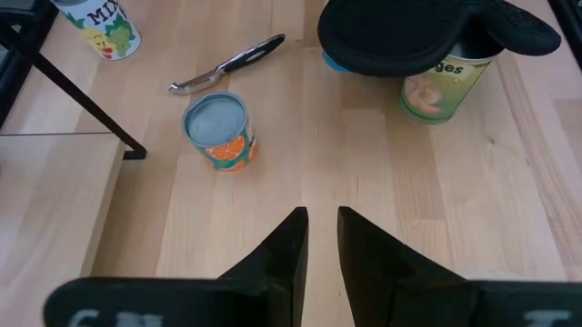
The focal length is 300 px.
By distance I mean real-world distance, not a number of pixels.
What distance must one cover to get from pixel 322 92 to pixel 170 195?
21.1 centimetres

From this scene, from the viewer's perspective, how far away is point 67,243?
254mm

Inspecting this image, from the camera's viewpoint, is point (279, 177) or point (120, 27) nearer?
point (279, 177)

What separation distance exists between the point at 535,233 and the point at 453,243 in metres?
0.077

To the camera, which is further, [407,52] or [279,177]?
[279,177]

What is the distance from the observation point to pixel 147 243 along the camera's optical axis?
29.5 cm

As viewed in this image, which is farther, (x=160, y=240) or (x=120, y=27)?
(x=120, y=27)

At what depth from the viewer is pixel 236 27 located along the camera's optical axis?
1.357ft

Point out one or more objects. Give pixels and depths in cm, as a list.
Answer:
- green-labelled can [435,88]: 28.3 cm

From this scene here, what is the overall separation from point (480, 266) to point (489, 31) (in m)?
0.204

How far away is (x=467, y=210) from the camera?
0.287 metres

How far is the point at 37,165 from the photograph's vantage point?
0.287 meters

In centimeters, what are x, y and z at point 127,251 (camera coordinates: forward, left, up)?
(29.3, 16.7, -8.5)

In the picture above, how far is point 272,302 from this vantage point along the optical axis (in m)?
0.038

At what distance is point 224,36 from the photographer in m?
0.408

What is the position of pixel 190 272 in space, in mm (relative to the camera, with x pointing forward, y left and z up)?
(281, 99, -101)

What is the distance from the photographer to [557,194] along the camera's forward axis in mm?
288

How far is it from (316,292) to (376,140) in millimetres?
170
